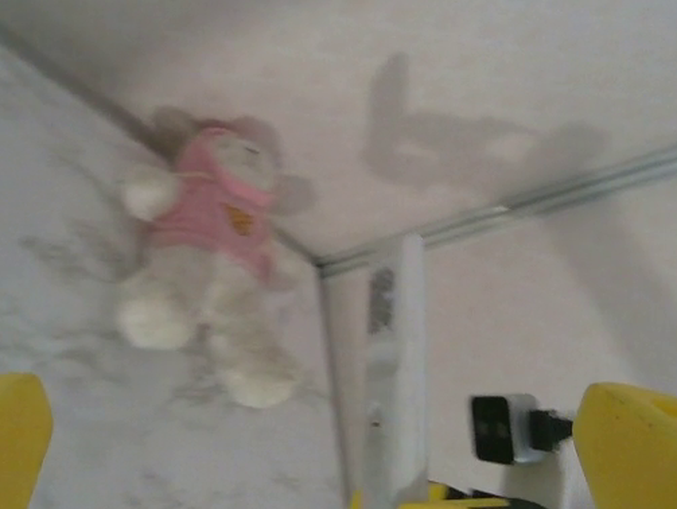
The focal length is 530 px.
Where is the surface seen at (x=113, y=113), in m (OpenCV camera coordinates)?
(-0.233, -0.146, 0.529)

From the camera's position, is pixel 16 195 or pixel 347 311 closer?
pixel 16 195

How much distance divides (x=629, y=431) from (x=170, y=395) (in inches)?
18.54

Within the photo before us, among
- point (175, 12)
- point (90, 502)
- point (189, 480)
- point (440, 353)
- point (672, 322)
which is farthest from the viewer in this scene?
point (440, 353)

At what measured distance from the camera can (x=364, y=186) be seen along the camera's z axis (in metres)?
0.769

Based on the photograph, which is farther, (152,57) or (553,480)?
(152,57)

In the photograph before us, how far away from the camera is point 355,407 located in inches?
34.18

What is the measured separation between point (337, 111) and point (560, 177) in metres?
0.408

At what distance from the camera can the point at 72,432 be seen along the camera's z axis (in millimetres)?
383

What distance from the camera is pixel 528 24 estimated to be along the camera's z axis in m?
0.519

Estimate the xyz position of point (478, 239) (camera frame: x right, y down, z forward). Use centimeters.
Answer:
(23.5, -2.7, 90.2)

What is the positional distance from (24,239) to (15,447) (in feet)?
1.185

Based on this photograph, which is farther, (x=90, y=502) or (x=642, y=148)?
(x=642, y=148)

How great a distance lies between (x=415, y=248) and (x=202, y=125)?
0.374 m

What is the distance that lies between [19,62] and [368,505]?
1.443ft

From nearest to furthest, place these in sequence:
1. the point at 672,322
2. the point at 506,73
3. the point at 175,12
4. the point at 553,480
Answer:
the point at 553,480
the point at 175,12
the point at 506,73
the point at 672,322

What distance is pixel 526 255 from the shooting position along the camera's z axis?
0.860 m

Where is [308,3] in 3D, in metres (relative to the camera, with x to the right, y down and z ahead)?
(-0.026, -0.222, 0.459)

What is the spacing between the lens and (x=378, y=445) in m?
0.291

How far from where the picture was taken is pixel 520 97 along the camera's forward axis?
0.624 m

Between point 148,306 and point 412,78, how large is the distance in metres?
0.367

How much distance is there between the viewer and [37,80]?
17.45 inches

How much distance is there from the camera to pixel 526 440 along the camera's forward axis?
323mm
